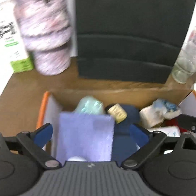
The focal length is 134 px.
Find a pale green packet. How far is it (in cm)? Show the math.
Pixel: (90, 106)
Edge pixels: (78, 104), (103, 106)
Apparent span = √((103 - 78)² + (106 - 104)²) = 25 px
Actual span ≈ 4.7 cm
Distance = focal length × actual span / apparent span = 134 × 4.7 / 25 = 25.2 cm
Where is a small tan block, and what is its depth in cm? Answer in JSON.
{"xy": [117, 112], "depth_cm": 24.1}
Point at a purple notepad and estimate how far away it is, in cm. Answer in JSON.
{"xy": [85, 138], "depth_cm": 21.1}
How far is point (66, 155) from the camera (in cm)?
20.2
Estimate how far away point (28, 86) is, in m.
0.349
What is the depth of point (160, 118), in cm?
23.9
